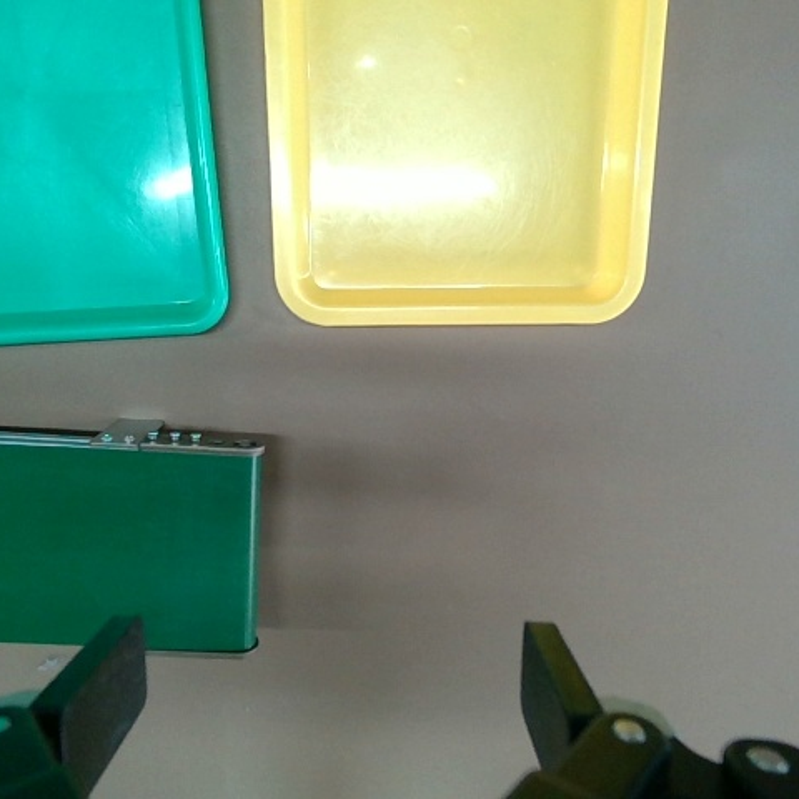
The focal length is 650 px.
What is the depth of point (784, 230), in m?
0.48
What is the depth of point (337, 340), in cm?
48.9
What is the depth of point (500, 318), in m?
0.47
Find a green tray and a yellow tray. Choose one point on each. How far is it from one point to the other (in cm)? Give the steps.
Green tray: pixel (30, 325), depth ≈ 46.1 cm
Yellow tray: pixel (461, 307), depth ≈ 46.9 cm
Offset in the image plane ≈ 31.1 cm
Depth offset = 46.9 − 46.1 = 0.8 cm
Distance = √(offset in the image plane² + depth offset²) = √(31.1² + 0.8²) = 31.1 cm
